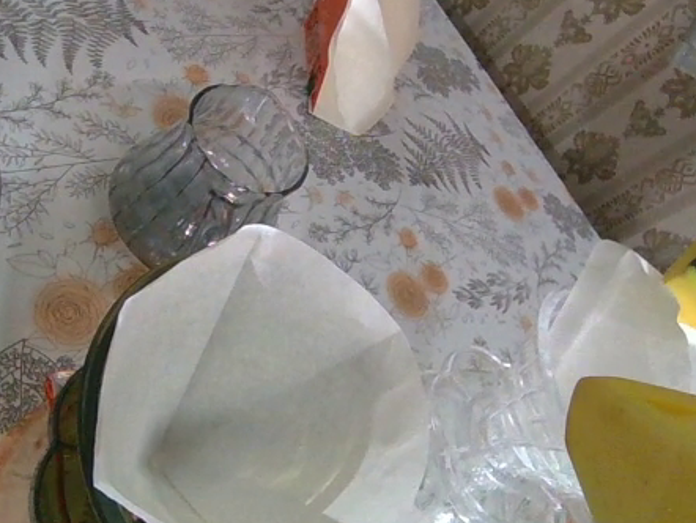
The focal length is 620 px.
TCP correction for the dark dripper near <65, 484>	Left by 70mm; down by 110mm
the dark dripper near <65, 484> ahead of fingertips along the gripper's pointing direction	72mm
